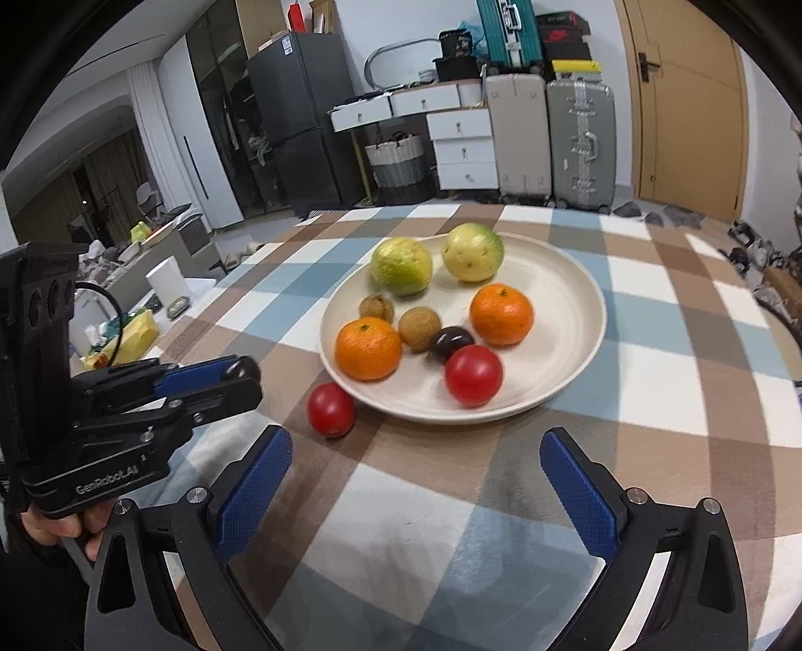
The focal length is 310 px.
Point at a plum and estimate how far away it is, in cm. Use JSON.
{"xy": [241, 369], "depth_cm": 14.7}
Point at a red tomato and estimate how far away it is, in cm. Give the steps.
Location: (332, 409)
Opposite edges: (310, 393), (351, 429)
Size in pixels = sqrt((351 - 310)^2 + (429 - 393)^2) = 55 px
Actual size: about 3.3 cm
Distance = focal length * actual size / size in pixels = 310 * 3.3 / 55 = 18.6 cm
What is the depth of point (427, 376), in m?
0.21
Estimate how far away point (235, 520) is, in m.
0.06
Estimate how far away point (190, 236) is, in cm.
144.6
